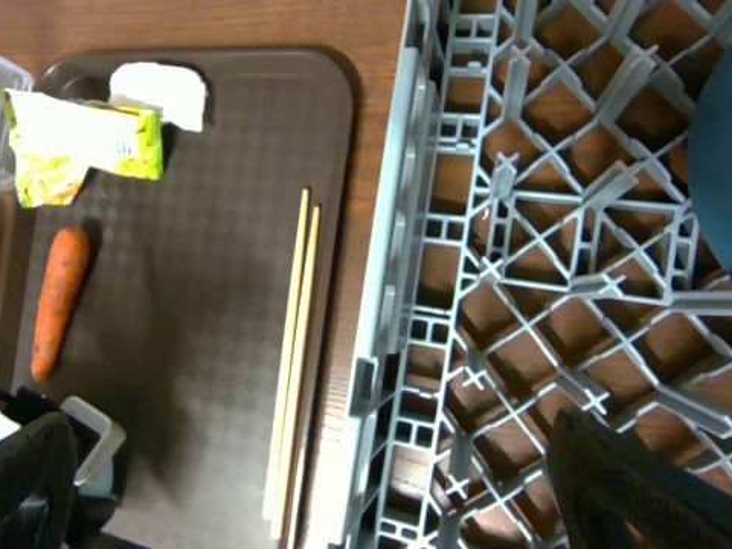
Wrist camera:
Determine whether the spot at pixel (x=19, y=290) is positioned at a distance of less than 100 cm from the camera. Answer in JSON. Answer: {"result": true}
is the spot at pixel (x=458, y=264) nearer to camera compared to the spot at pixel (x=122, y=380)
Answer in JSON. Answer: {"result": true}
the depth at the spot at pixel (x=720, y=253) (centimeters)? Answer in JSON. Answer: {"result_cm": 25}
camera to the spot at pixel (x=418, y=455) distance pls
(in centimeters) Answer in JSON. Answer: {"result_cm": 33}
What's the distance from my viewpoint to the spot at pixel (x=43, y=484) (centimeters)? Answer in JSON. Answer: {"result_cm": 7}
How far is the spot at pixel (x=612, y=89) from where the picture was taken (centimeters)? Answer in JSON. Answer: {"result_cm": 27}
